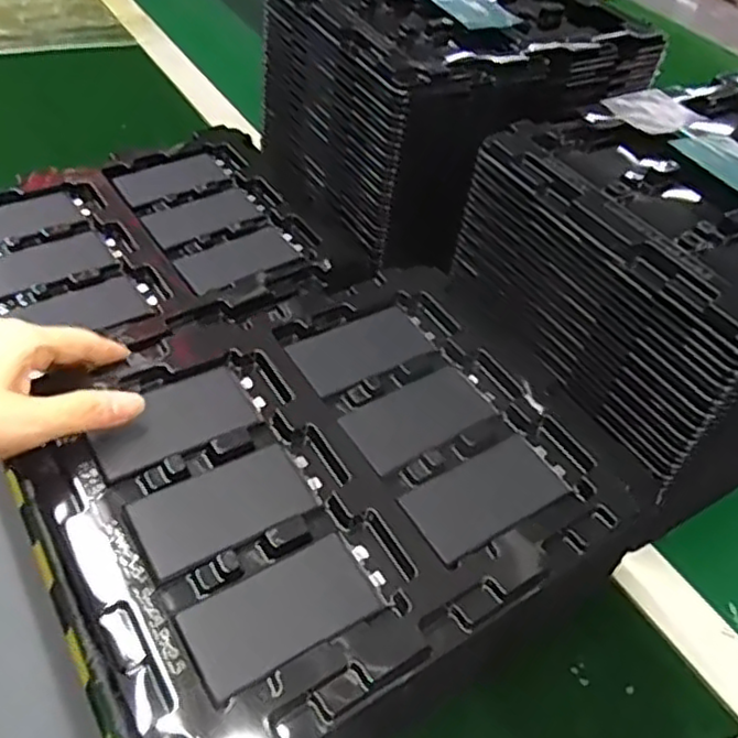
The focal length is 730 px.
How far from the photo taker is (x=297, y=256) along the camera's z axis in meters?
0.545

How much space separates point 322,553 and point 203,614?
61 millimetres

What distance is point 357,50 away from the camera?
1.758 feet

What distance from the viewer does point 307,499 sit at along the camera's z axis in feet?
1.204

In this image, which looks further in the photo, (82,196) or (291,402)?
(82,196)

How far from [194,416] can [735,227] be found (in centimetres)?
33.2

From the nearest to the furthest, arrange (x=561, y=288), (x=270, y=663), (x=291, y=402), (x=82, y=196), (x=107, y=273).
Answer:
(x=270, y=663) < (x=291, y=402) < (x=561, y=288) < (x=107, y=273) < (x=82, y=196)

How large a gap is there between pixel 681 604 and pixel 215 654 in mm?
298

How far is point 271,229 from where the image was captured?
0.561 metres

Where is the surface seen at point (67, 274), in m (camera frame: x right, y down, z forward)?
(-0.208, -0.065, 0.507)

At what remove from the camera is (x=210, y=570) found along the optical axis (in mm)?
334

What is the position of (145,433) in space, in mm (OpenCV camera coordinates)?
(-114, 33, 375)

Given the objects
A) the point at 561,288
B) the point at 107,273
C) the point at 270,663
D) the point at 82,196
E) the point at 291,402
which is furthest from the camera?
the point at 82,196

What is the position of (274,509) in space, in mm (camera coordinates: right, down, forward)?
(-46, 69, 359)

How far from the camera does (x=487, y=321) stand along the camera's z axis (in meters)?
0.517

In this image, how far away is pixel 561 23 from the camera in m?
0.639

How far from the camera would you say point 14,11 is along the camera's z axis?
93.7 centimetres

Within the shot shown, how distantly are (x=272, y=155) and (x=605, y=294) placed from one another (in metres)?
0.422

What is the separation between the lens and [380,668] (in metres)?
0.313

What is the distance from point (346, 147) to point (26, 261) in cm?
25.3

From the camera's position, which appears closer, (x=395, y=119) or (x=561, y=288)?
(x=561, y=288)

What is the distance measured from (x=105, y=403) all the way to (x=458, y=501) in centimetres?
18.2

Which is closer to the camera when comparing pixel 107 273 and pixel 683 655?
pixel 683 655
